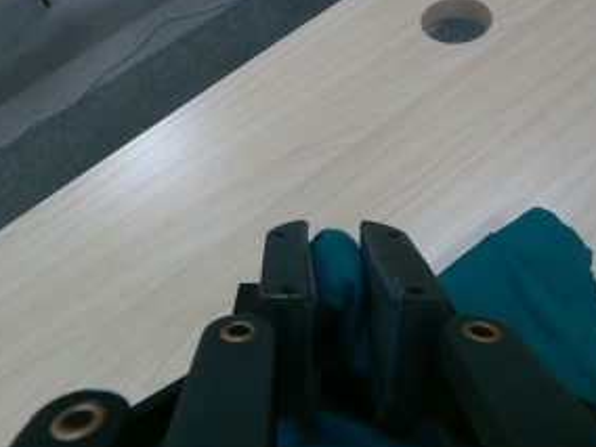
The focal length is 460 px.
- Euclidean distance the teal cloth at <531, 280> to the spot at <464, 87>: 15 cm
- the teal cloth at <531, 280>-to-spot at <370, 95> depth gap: 10 cm
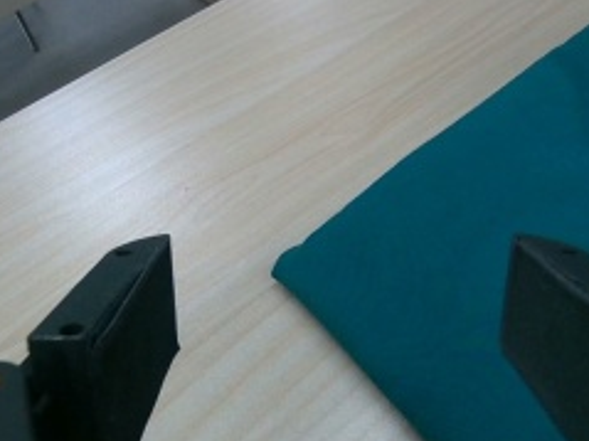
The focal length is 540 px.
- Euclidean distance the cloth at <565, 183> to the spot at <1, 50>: 222 cm
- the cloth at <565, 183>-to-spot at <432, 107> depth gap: 7 cm
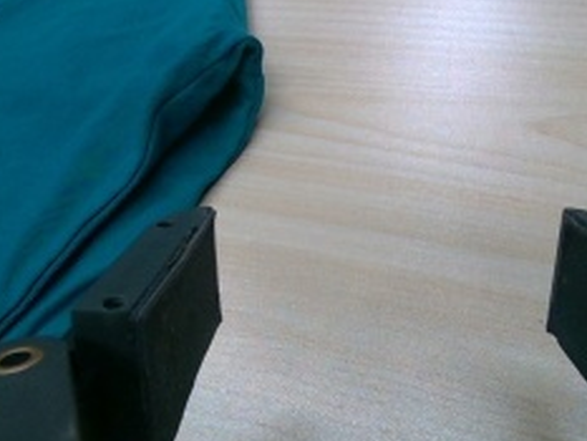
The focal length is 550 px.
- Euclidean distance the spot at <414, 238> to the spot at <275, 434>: 6 cm
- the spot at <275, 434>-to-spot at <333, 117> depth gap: 6 cm
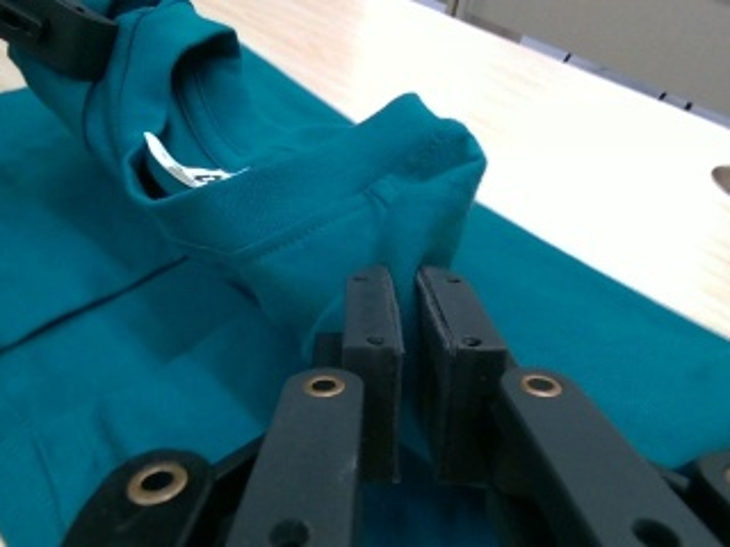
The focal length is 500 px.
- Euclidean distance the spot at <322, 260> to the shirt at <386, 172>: 3 cm
